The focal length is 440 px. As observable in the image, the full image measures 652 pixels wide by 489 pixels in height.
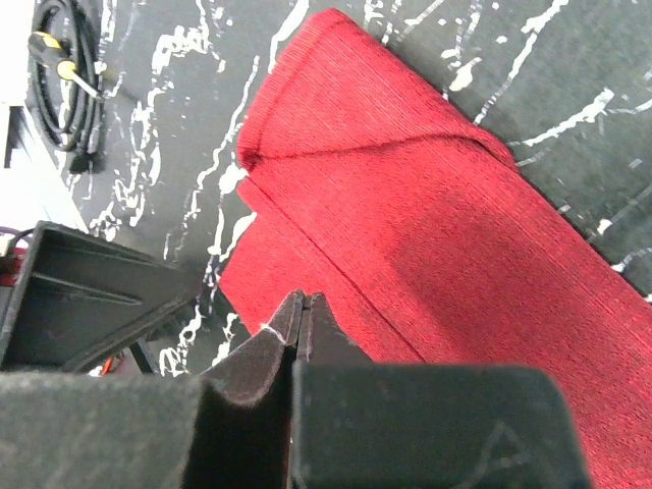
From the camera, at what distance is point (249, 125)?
19.2cm

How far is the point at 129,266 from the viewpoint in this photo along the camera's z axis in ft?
0.705

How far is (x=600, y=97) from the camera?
0.431 feet

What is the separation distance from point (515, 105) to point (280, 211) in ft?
0.356

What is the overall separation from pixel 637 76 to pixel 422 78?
0.214ft

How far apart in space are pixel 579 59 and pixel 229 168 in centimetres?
18.3

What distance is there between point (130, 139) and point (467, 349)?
292mm

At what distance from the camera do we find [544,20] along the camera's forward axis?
139 mm

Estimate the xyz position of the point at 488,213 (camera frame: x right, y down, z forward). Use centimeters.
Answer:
(5.5, -1.0, 14.8)

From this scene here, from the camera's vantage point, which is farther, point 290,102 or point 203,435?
point 290,102

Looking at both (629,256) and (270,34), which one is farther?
(270,34)

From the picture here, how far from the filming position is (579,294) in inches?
5.28

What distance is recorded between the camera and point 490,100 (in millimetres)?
153

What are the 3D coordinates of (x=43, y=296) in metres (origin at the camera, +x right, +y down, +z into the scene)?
(-0.124, 0.023, 0.192)

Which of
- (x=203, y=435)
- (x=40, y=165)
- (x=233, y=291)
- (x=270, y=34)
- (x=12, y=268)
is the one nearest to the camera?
(x=203, y=435)

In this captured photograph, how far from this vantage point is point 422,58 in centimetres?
16.8

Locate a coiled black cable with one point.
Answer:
(66, 82)

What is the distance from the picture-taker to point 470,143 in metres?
0.148
